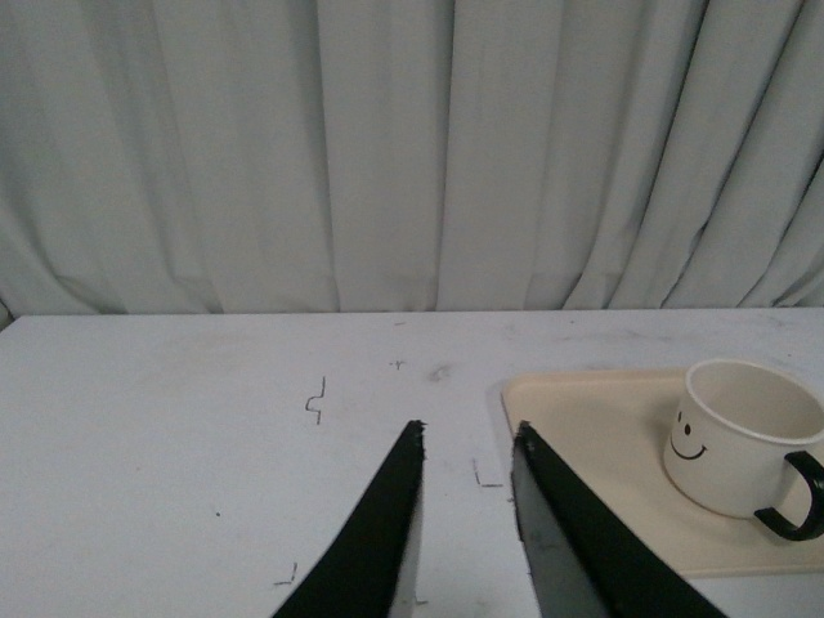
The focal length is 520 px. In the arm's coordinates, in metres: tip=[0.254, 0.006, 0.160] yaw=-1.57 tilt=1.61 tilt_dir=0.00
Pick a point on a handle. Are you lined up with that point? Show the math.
Handle: pixel (802, 460)
Where the gripper would land if lowered straight down: below the picture
Gap right in the picture ≈ 0.241 m
Gap up in the picture ≈ 0.160 m
Picture right, in the arm's axes = (cos(yaw), sin(yaw)) = (cos(-1.57), sin(-1.57)) = (0.001, -1.000)
Picture up, in the arm's axes = (-sin(yaw), cos(yaw)) = (1.000, 0.001)
Move = gap right × picture right + gap up × picture up = 0.241 × (0.001, -1.000) + 0.160 × (1.000, 0.001) = (0.160, -0.241) m
Goal = tip + move = (0.254, 0.006) + (0.160, -0.241) = (0.414, -0.235) m
Distance to move = √(0.160² + (-0.241)²) = 0.289 m
Lined up (within 0.02 m)? 0.289 ≥ 0.02, so no
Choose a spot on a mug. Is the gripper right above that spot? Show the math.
Mug: pixel (728, 431)
Where the gripper would land if lowered straight down: below the picture
Gap right in the picture ≈ 0.203 m
Gap up in the picture ≈ 0.180 m
Picture right, in the arm's axes = (cos(yaw), sin(yaw)) = (cos(-1.57), sin(-1.57)) = (0.001, -1.000)
Picture up, in the arm's axes = (-sin(yaw), cos(yaw)) = (1.000, 0.001)
Move = gap right × picture right + gap up × picture up = 0.203 × (0.001, -1.000) + 0.180 × (1.000, 0.001) = (0.180, -0.203) m
Goal = tip + move = (0.254, 0.006) + (0.180, -0.203) = (0.434, -0.197) m
Distance to move = √(0.180² + (-0.203)²) = 0.271 m
Lined up (within 0.02 m)? 0.271 ≥ 0.02, so no
